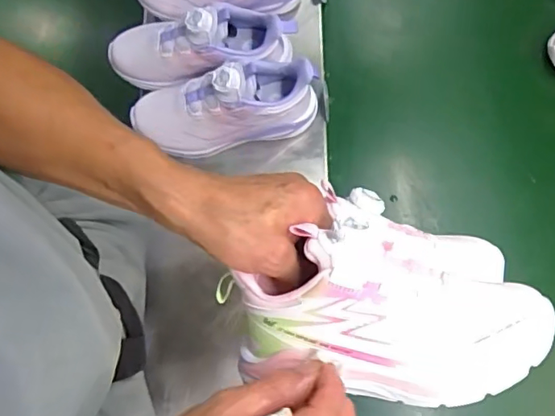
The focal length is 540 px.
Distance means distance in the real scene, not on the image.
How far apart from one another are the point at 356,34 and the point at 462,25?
0.497 ft

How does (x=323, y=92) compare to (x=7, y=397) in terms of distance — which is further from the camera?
(x=323, y=92)

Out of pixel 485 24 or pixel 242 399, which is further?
pixel 485 24

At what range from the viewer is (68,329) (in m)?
0.357

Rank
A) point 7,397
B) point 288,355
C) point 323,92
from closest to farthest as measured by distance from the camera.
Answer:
1. point 7,397
2. point 288,355
3. point 323,92

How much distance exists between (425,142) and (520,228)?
170mm

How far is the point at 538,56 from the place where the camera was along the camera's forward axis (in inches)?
28.38

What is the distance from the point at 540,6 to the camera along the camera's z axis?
28.90 inches

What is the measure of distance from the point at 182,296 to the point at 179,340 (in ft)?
0.181

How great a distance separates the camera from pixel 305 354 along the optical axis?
34.6 cm

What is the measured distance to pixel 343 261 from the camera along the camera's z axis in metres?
0.340

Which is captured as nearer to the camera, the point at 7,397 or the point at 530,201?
the point at 7,397

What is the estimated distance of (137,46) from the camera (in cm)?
68.0

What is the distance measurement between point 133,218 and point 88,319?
0.227 m

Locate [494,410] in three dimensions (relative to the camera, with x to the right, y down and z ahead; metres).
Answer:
(0.256, 0.239, 0.612)

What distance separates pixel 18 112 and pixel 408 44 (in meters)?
0.553

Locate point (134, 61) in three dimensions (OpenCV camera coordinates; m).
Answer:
(-0.176, -0.183, 0.686)

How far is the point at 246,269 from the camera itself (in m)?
0.361

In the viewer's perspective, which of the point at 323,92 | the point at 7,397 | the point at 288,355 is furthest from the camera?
the point at 323,92

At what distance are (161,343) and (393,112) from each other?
0.430 meters

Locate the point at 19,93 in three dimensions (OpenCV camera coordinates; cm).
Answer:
(-16.8, -7.5, 37.0)

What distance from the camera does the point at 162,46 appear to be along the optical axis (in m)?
0.660

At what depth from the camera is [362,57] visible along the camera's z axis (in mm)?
758
